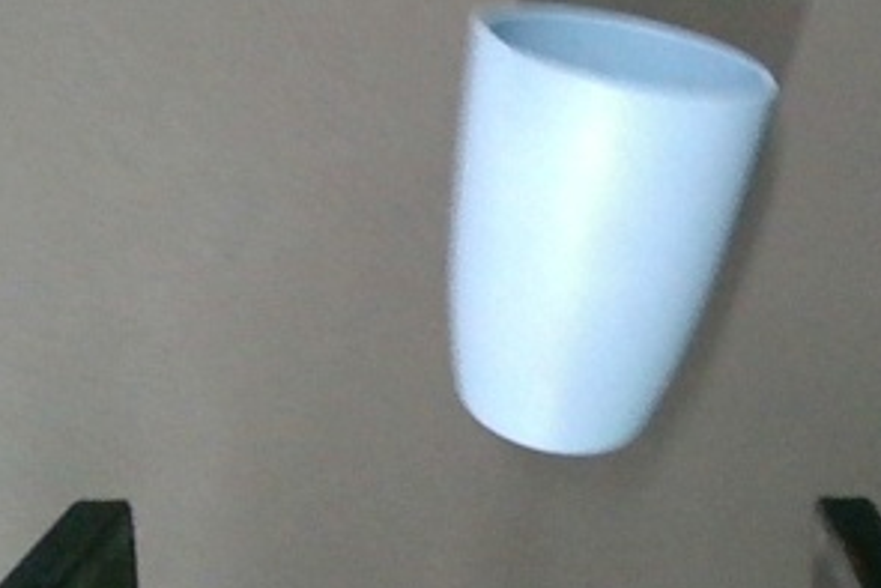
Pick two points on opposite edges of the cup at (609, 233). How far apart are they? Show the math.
Actual span ≈ 7.0 cm
Edges: (453, 218), (723, 245)
Apparent span = √((723 - 453)² + (245 - 218)²) = 271 px
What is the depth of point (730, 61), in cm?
30.7
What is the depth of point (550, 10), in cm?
31.8
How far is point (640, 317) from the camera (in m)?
0.286
